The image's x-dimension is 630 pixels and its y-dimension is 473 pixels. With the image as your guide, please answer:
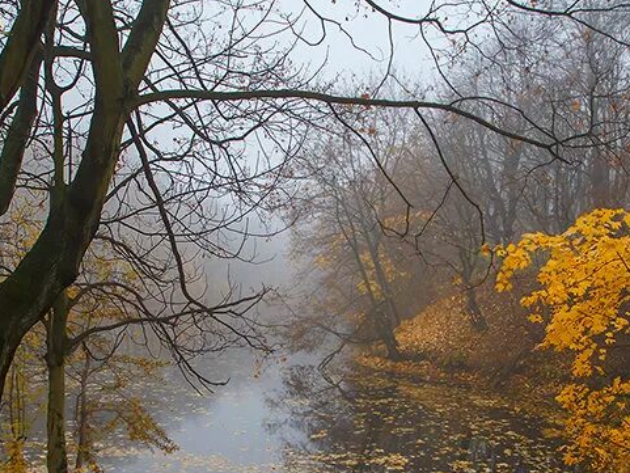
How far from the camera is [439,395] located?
22.5 meters

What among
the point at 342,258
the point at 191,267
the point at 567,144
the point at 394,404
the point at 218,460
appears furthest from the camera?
the point at 342,258

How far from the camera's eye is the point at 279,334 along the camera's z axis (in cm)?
3148

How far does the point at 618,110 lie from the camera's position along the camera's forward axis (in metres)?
5.27

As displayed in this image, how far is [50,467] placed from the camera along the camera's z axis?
26.4 ft

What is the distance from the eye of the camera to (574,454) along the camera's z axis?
31.3 feet

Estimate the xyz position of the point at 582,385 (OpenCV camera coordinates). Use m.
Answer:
(3.31, 1.85, 8.86)

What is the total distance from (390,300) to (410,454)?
548 inches

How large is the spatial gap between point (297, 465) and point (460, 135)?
17.2 m

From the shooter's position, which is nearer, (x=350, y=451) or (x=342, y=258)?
(x=350, y=451)

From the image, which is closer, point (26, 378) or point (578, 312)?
point (578, 312)

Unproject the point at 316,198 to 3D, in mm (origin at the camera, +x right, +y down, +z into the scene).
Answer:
(112, -1155, 25673)

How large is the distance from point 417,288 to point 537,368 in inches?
530

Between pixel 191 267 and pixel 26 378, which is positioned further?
pixel 26 378

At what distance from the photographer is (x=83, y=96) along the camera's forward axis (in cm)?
817

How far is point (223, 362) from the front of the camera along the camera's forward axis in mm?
36417

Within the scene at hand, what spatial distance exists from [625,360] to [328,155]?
35.8ft

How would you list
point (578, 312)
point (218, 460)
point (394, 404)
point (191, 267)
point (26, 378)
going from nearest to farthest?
1. point (578, 312)
2. point (191, 267)
3. point (26, 378)
4. point (218, 460)
5. point (394, 404)

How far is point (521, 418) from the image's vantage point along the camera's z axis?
18.3m

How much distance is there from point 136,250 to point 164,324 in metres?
2.04

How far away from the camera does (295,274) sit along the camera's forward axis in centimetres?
5427

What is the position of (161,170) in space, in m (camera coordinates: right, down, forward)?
(-1.49, -0.60, 7.67)

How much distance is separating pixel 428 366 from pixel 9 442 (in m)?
17.0
